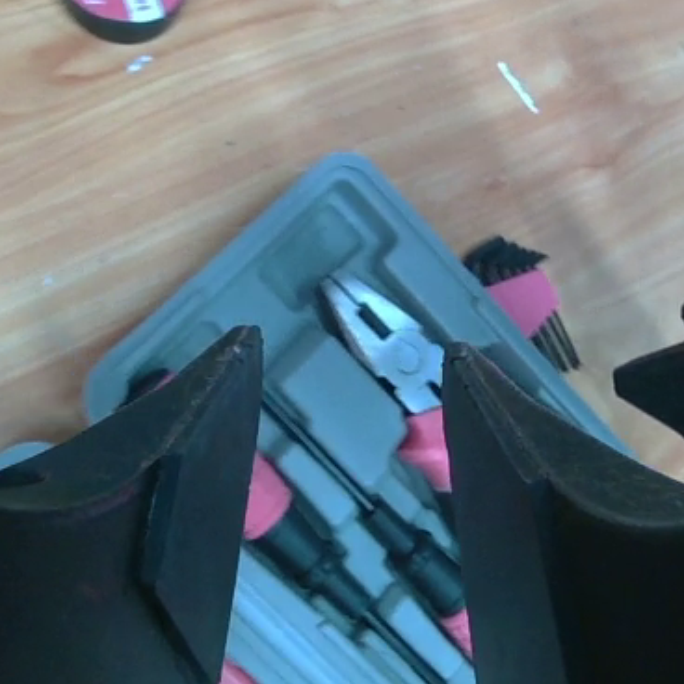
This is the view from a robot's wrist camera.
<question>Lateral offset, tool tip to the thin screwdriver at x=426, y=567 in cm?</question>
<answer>2.4 centimetres to the right.</answer>
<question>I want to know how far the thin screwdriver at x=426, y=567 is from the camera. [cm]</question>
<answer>Around 23.0 centimetres.</answer>
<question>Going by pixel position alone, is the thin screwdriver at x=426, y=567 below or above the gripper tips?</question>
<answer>Below.</answer>
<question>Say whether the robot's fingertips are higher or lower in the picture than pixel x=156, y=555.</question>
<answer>Higher.</answer>
